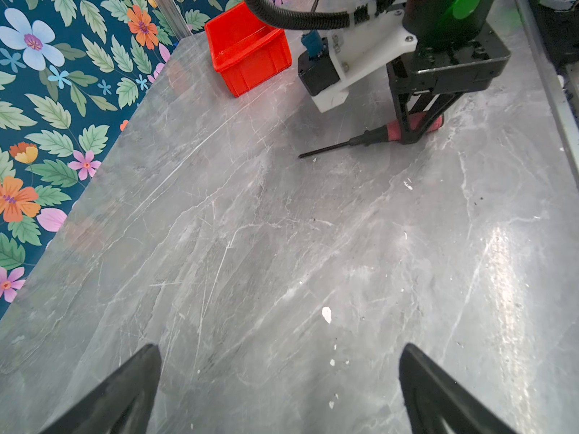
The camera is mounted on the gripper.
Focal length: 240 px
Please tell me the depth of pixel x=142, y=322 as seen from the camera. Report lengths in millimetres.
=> About 286 mm.
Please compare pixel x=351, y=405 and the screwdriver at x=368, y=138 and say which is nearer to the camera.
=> Pixel x=351, y=405.
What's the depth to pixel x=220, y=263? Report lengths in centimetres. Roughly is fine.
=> About 29 cm.
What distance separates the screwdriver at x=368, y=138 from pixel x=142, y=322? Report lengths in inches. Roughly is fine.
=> About 13 in.
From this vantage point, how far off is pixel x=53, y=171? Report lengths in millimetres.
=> About 467 mm.
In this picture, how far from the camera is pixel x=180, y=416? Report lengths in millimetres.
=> About 223 mm.
